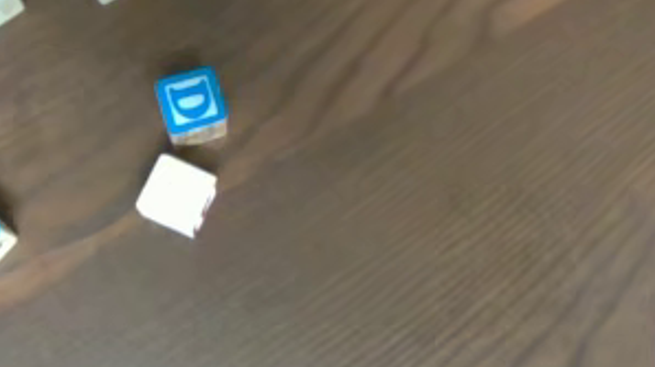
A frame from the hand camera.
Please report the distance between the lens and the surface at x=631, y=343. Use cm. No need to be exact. 40
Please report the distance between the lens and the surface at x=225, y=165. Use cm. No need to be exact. 39
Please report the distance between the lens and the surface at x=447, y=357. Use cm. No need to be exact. 38
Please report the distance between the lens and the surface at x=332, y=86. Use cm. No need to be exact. 41
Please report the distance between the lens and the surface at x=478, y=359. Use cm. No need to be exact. 39
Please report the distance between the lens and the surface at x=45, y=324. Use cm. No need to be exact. 36
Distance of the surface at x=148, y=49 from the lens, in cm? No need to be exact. 40
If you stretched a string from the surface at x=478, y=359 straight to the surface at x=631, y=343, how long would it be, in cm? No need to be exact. 9
